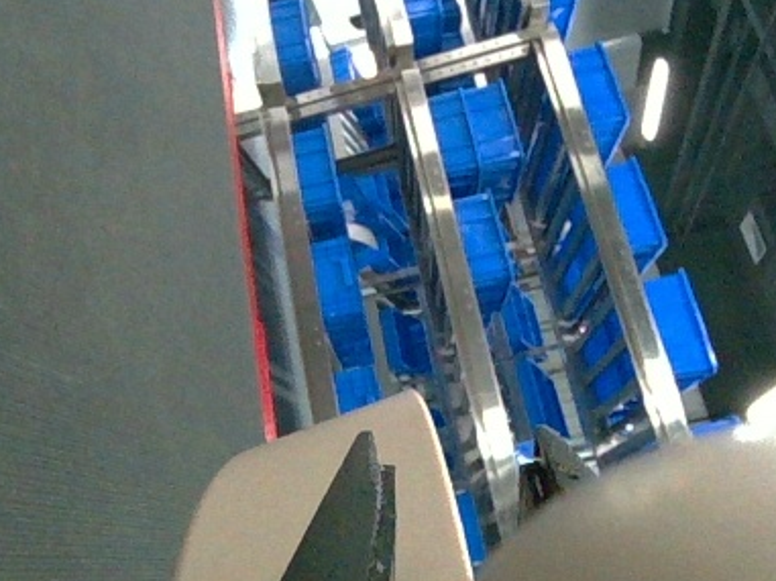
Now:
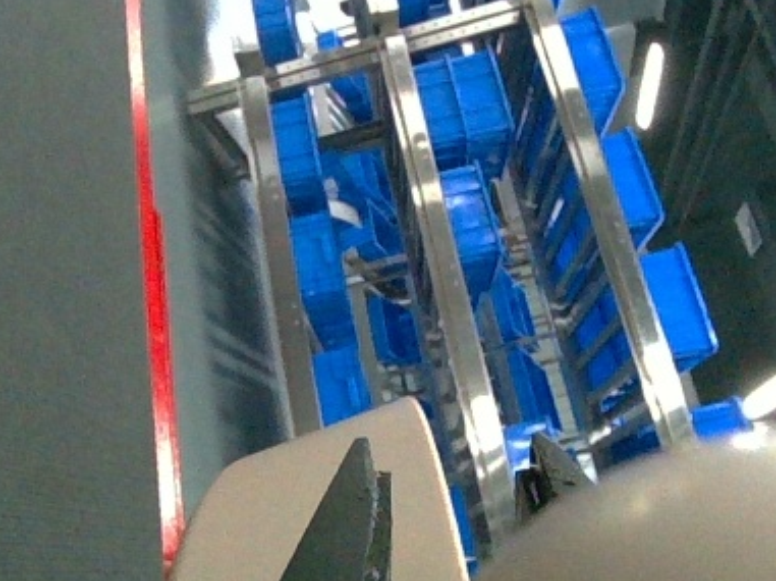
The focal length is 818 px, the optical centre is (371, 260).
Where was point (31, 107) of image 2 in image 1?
[184, 261]
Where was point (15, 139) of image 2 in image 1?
[179, 292]
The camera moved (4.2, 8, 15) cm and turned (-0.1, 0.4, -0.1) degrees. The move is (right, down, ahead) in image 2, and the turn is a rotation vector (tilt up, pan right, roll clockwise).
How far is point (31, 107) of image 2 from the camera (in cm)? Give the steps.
Same point in image 1: (184, 261)
Lens distortion: small
With the camera's turn undone = (184, 261) rotated by (0.1, -0.4, 0.1) degrees = (178, 259)
Shift in y = 259 − 107 = 152 px
Pixels from centre = 259 − 260 = -1 px
Depth = (focal length × move down − pixels from centre × move ahead) ÷ shift = (818 × 8 − (-1) × 15) ÷ 152 = (6544 − (-15)) ÷ 152 = 6559 ÷ 152 = 43.2 cm
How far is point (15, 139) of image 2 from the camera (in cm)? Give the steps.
Same point in image 1: (179, 292)
Lens distortion: small
With the camera's turn undone = (179, 292) rotated by (0.1, -0.4, 0.1) degrees = (173, 290)
Shift in x = 173 − 15 = 158 px
Pixels from centre = 173 − 371 = -198 px
Depth = (focal length × move right − pixels from centre × move ahead) ÷ shift = (818 × 4.2 − (-198) × 15) ÷ 158 = (3435.6 − (-2970)) ÷ 158 = 6405.6 ÷ 158 = 40.5 cm
